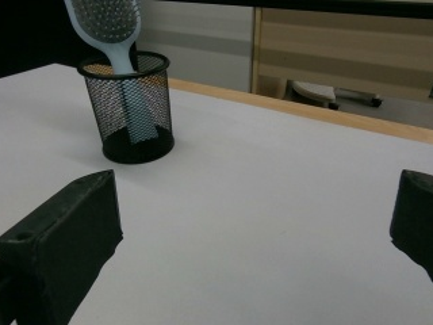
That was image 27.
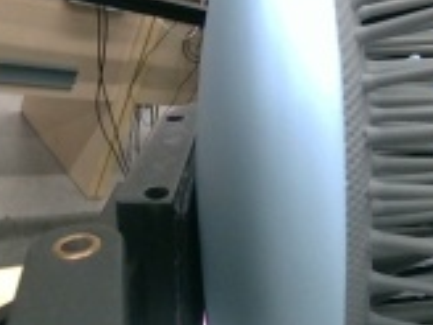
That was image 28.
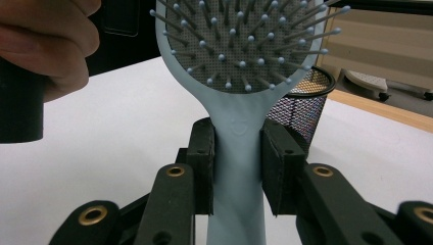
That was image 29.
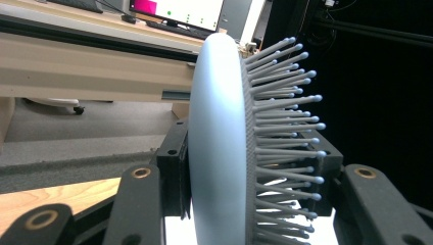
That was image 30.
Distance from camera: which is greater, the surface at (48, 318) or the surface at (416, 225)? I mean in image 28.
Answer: The surface at (416, 225).
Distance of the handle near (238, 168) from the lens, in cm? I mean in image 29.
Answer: 8.8 centimetres.
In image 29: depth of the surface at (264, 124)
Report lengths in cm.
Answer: 9.5 centimetres.
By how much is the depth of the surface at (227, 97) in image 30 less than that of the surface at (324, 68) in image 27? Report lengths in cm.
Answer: 129.2 centimetres.
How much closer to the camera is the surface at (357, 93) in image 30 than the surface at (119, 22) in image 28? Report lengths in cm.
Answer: 34.4 centimetres.
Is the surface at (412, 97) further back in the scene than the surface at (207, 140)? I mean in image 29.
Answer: Yep.
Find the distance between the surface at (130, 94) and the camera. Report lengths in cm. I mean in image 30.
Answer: 129.2 centimetres.
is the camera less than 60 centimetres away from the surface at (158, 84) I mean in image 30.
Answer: Nope.
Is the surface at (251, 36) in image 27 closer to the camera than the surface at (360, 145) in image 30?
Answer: Nope.
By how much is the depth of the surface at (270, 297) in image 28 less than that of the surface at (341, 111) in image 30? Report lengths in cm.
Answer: 115.1 centimetres.
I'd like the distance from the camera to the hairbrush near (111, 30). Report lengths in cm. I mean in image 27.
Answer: 30.5 centimetres.
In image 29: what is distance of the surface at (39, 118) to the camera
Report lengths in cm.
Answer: 10.6 centimetres.
